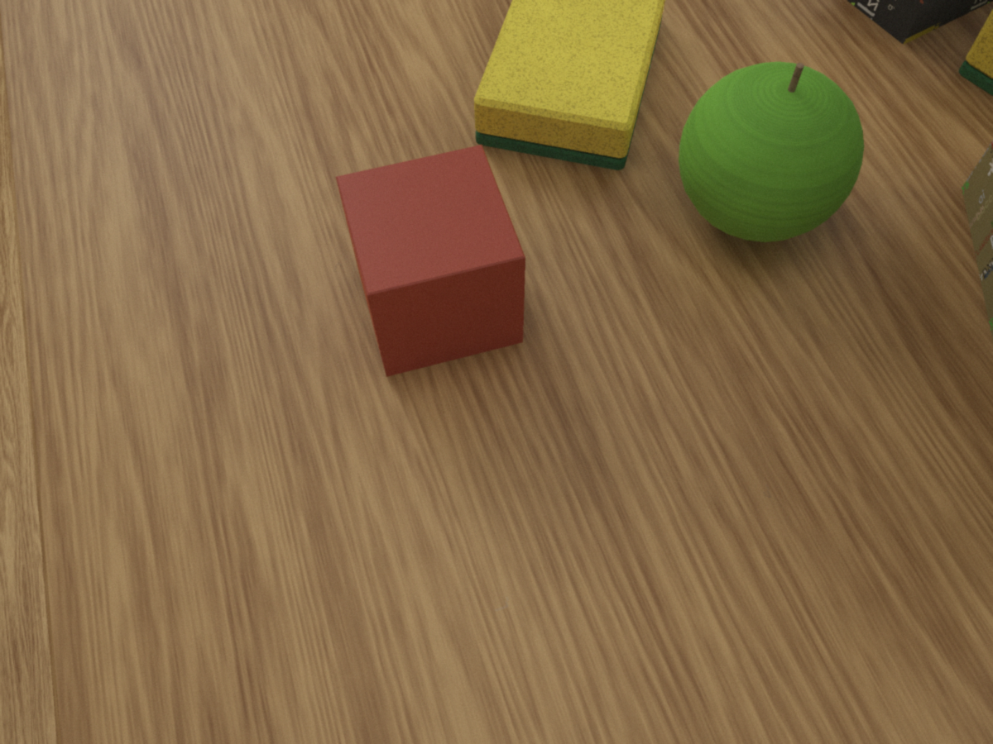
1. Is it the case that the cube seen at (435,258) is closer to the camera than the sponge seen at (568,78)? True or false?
True.
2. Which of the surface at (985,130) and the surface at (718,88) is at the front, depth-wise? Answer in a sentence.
From the camera's viewpoint, the closer of the surface at (985,130) and the surface at (718,88) is the surface at (718,88).
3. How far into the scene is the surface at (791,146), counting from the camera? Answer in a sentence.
The surface at (791,146) is at a depth of 11.2 inches.
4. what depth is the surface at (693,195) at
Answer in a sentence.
The distance from the camera to the surface at (693,195) comes out to 12.4 inches.
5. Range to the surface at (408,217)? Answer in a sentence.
From the viewpoint of this photo, the surface at (408,217) is 10.9 inches away.
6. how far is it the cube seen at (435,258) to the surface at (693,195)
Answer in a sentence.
The cube seen at (435,258) and the surface at (693,195) are 4.2 inches apart.
